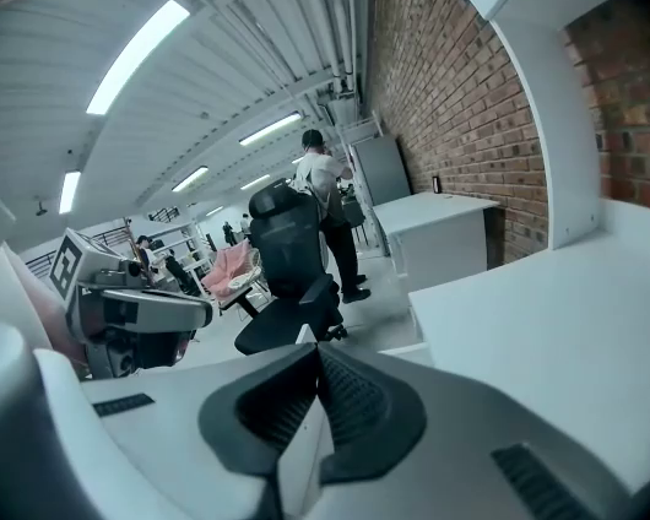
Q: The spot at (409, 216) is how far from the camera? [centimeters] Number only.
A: 105
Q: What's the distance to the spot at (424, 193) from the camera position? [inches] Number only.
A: 66
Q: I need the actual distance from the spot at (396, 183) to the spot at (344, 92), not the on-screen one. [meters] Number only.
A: 1.87
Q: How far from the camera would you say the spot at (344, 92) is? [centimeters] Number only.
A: 238
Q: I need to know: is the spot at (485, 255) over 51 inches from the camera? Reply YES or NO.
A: NO.
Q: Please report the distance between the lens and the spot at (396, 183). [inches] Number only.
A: 84
